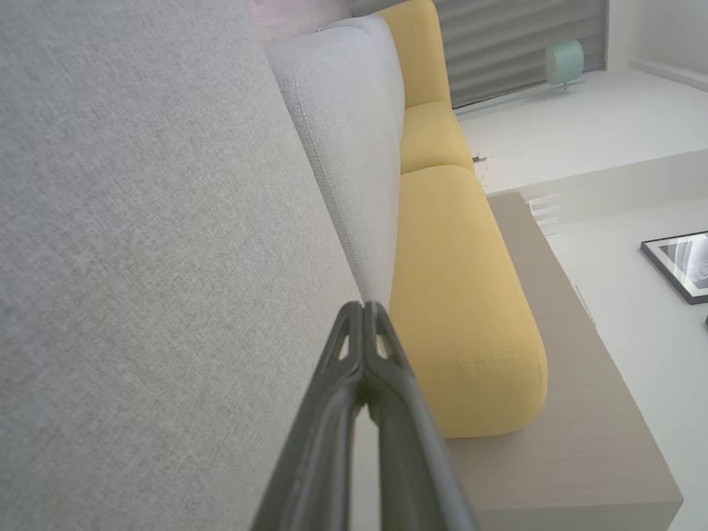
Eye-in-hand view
In this photo, of point (689, 28) and point (409, 308), the more distant one is point (689, 28).
In camera coordinates, point (270, 399) has a depth of 0.2 m.
The distance separating point (270, 399) and point (409, 308) is roughly 0.7 m.
From the viewpoint of this photo, point (623, 67) is 3.2 m away.
Seen from the camera, point (634, 252) lies at a depth of 1.7 m.
The difference in camera distance, point (562, 135) minus point (309, 119), is 1.7 m.
The distance of point (689, 28) from point (309, 119) is about 3.5 m.
